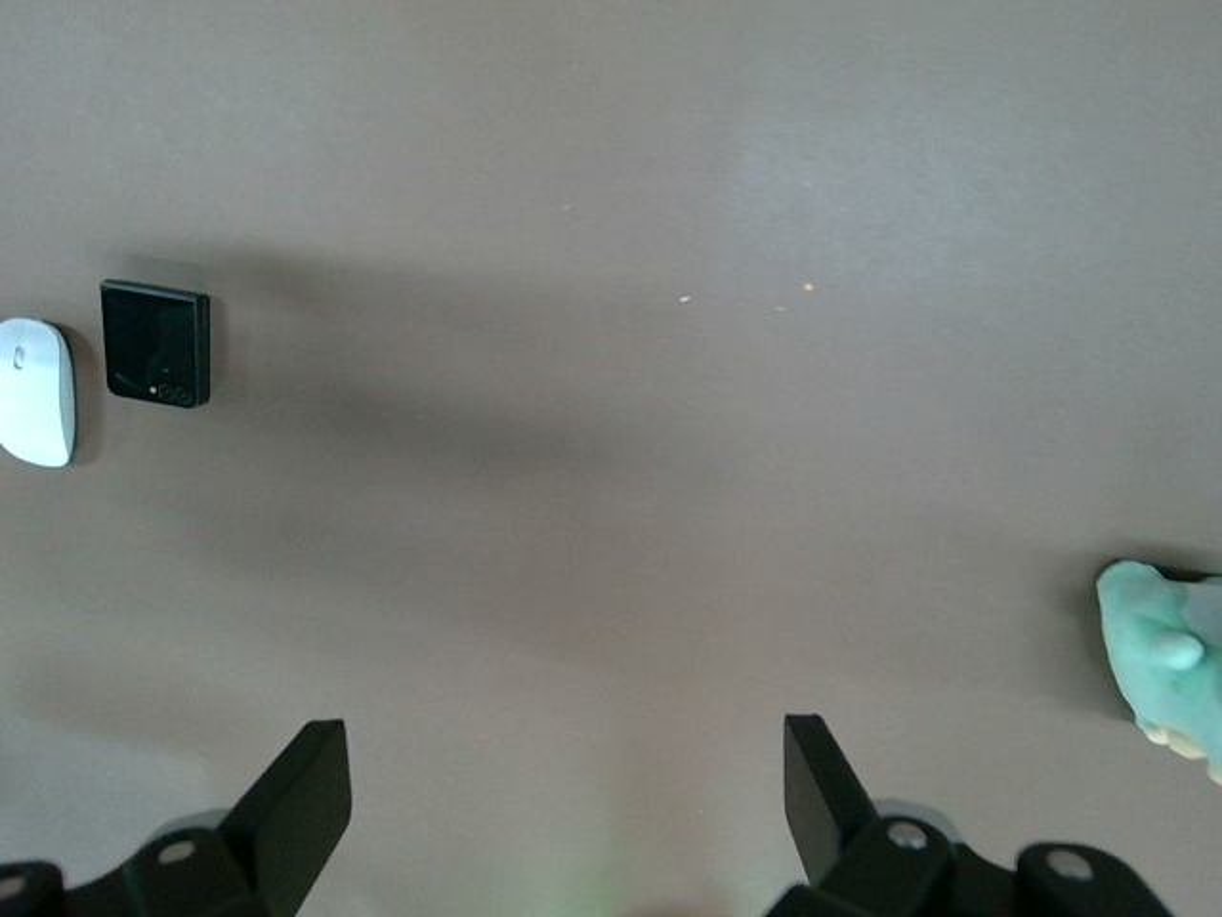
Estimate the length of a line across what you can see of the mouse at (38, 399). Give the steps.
Real size ≈ 11.3 cm
Edge pixels: (38, 319), (38, 465)
Size in pixels = 465 - 319 = 146 px
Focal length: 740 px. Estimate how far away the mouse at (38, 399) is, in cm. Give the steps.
Depth = focal length * real size / size in pixels = 740 * 11.3 / 146 = 57.3 cm
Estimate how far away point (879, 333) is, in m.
0.489
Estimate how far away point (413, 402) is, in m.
0.535
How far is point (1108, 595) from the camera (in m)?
0.503
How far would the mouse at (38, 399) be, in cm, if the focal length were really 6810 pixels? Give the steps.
Depth = focal length * real size / size in pixels = 6810 * 11.3 / 146 = 527.1 cm
